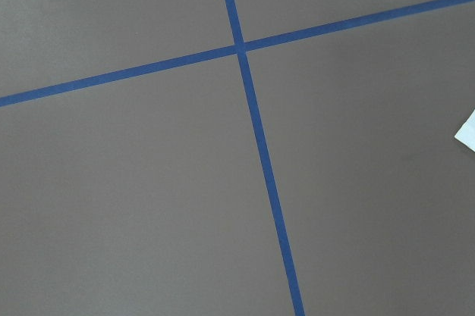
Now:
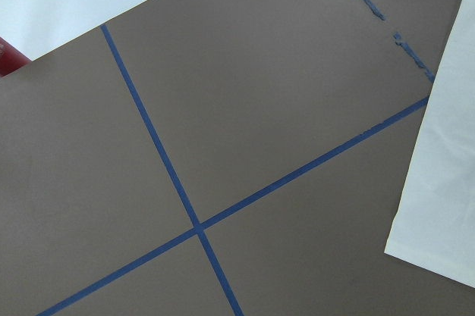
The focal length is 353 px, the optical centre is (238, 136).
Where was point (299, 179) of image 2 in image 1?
[384, 23]
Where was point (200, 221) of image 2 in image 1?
[245, 40]
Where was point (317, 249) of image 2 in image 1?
[378, 112]
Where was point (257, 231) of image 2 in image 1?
[313, 71]
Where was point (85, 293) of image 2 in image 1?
[80, 86]
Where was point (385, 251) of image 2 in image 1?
[456, 136]
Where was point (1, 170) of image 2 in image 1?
out of view
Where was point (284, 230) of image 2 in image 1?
[345, 79]
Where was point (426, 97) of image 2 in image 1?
out of view
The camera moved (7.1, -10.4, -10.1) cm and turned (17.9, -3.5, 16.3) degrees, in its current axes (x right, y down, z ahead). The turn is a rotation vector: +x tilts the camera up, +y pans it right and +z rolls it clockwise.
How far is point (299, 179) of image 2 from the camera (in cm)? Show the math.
Same point in image 1: (384, 23)
Lens distortion: small
With the camera's turn undone = (384, 23) rotated by (-17.9, 3.5, -16.3) degrees = (378, 97)
Shift in y = 97 − 179 = -82 px
Pixels from centre = 97 − 136 = -39 px
Depth = (focal length × move down − pixels from centre × move ahead) / shift = (353 × (-10.4) − (-39) × (-10.1)) / (-82) = (-3671.2 − 393.9) / (-82) = -4065.1 / (-82) = 49.6 cm
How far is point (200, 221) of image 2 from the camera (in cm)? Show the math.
Same point in image 1: (245, 40)
Lens distortion: small
With the camera's turn undone = (245, 40) rotated by (-17.9, 3.5, -16.3) degrees = (255, 150)
Shift in y = 150 − 221 = -71 px
Pixels from centre = 150 − 136 = 14 px
Depth = (focal length × move down − pixels from centre × move ahead) / shift = (353 × (-10.4) − 14 × (-10.1)) / (-71) = (-3671.2 − (-141.4)) / (-71) = -3529.8 / (-71) = 49.7 cm
